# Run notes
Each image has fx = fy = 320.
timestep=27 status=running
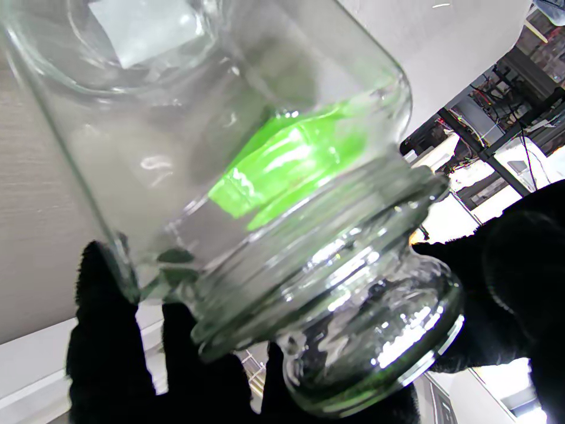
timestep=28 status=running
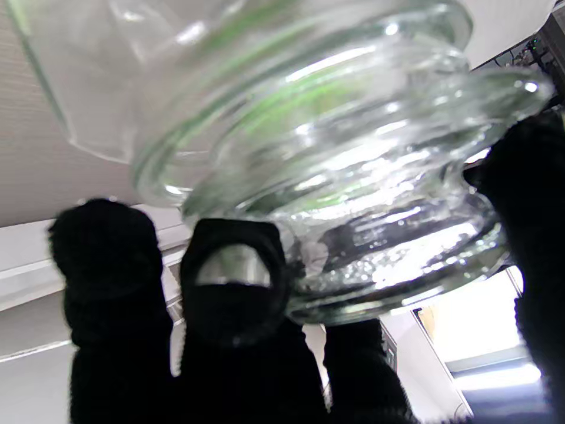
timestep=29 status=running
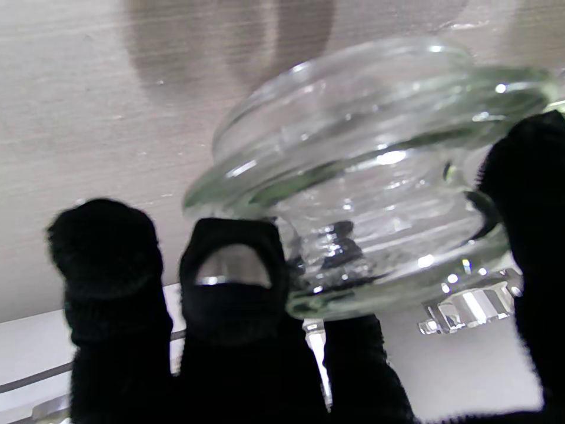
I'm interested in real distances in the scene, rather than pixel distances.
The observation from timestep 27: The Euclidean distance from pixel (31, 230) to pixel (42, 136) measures 9.3 cm.
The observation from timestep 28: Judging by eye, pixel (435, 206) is 8.5 cm from the camera.
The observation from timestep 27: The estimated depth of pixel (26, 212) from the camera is 20.6 cm.
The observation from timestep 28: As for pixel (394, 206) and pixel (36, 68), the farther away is pixel (36, 68).
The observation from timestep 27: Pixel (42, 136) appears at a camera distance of 16.7 cm.
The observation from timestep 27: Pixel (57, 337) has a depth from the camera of 39.2 cm.
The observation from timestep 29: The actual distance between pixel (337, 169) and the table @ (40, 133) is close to 12.4 cm.
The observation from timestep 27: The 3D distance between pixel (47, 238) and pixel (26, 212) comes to 4.4 cm.
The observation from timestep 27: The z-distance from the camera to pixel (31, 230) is 22.2 cm.
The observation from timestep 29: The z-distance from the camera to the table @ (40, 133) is 12.6 cm.
